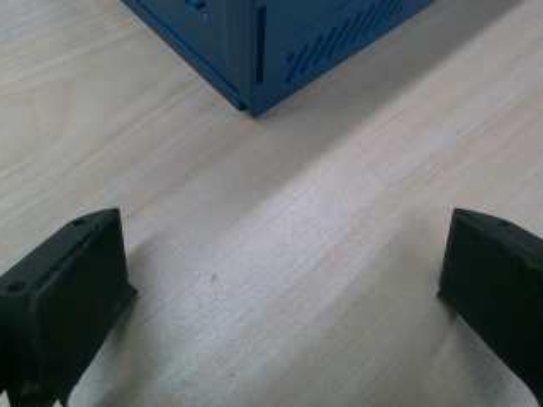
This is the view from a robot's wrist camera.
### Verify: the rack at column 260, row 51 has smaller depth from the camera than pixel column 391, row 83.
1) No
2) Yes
2

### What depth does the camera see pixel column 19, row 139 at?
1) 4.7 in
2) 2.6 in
1

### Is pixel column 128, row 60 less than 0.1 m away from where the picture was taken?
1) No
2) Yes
1

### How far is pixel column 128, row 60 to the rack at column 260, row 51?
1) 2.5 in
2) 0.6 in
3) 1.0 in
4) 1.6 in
1

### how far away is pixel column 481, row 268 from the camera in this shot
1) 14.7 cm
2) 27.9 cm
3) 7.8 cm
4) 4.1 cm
3

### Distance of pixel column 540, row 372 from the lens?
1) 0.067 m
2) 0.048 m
1

